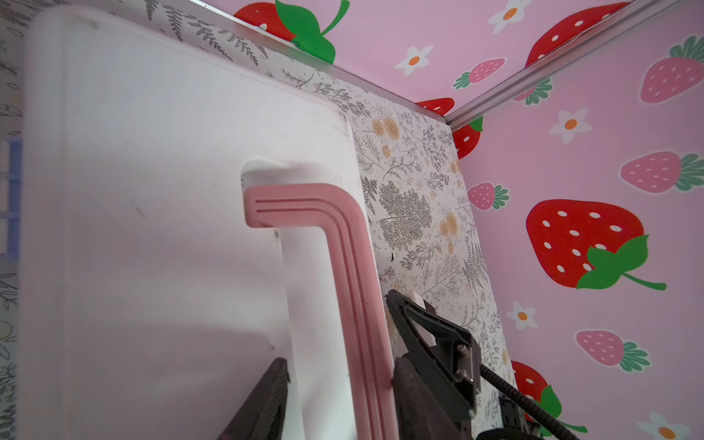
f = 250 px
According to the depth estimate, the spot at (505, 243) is 59.9 centimetres from the camera.
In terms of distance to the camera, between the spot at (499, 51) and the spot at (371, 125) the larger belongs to the spot at (499, 51).
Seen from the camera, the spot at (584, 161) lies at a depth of 48.9 centimetres.
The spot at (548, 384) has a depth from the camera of 55.4 centimetres.
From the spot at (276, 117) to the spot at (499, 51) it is 53.8 centimetres.
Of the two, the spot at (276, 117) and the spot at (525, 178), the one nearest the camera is the spot at (276, 117).
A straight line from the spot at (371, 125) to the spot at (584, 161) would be 44.6 centimetres long.
